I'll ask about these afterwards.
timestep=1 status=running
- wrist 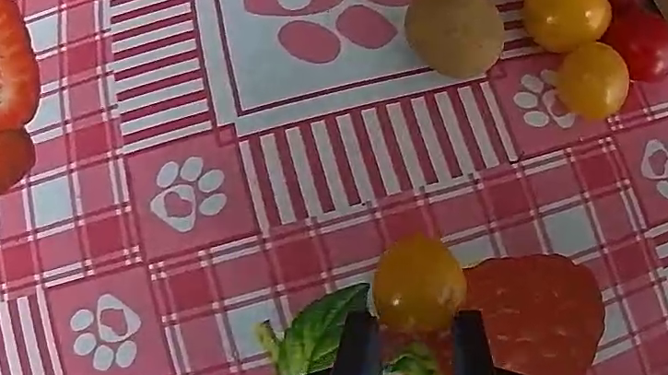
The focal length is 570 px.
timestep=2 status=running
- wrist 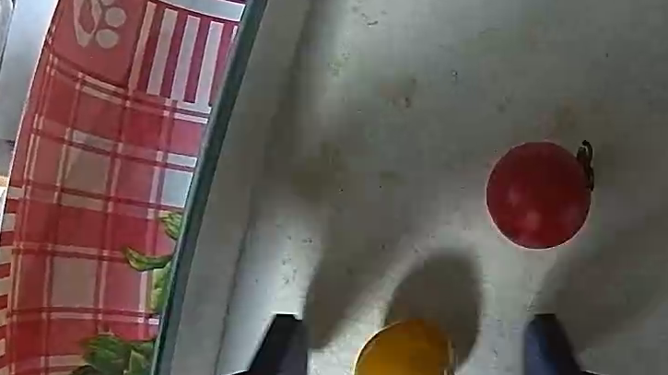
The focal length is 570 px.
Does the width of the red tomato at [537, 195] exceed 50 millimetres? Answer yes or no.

No

